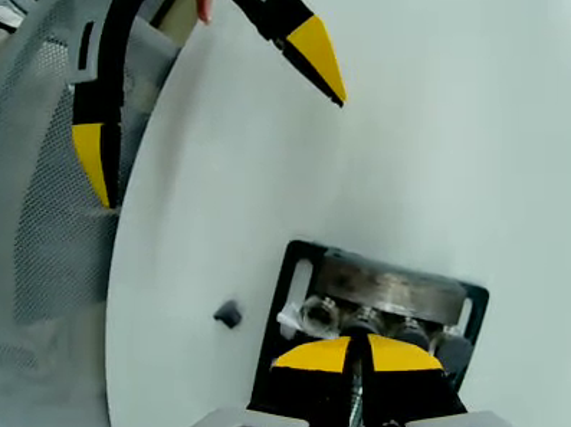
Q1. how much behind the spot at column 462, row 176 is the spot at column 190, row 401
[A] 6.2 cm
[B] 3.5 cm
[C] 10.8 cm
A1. B

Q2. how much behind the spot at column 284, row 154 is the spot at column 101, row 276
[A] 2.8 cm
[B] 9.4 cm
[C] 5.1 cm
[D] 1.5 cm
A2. C

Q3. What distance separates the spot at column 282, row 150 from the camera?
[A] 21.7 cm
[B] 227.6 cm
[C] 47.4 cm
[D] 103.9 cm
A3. A

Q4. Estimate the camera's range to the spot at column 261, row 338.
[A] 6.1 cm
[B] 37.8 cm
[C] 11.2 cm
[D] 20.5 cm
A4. D

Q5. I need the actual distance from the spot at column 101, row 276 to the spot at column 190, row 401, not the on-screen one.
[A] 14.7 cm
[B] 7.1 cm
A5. A

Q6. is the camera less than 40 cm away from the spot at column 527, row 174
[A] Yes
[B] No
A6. A

